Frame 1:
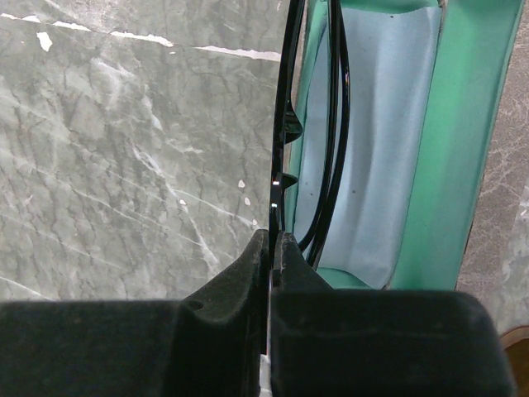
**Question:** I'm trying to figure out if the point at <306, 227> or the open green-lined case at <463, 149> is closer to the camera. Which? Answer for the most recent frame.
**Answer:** The open green-lined case at <463, 149>

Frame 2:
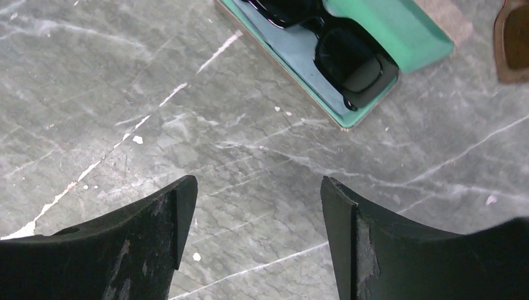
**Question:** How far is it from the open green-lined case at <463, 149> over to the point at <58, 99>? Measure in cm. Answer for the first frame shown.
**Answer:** 20.3 centimetres

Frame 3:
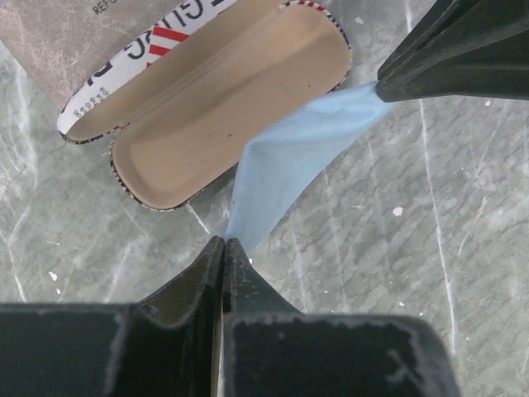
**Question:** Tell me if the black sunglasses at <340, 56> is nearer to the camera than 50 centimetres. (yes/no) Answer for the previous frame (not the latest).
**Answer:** Yes

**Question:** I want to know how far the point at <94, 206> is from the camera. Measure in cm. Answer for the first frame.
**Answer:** 21.2 centimetres

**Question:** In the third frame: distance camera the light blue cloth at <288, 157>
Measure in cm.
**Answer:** 17.6 centimetres

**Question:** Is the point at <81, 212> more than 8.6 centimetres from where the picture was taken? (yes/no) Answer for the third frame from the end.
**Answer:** Yes

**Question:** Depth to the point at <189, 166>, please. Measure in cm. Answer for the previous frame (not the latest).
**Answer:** 23.2 centimetres

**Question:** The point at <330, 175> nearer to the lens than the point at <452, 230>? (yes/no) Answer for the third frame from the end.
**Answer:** No

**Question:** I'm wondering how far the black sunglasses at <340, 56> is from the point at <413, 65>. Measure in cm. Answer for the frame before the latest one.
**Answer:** 5.4 centimetres

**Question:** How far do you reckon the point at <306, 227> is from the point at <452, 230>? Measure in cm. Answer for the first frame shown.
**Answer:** 8.0 centimetres

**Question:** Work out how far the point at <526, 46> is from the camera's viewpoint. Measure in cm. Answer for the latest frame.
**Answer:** 11.6 centimetres

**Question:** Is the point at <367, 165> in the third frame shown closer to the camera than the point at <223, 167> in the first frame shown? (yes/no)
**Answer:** No

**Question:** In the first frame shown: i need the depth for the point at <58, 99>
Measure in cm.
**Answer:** 19.5 centimetres

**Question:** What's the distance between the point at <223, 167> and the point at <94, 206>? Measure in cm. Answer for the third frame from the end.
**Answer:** 7.7 centimetres

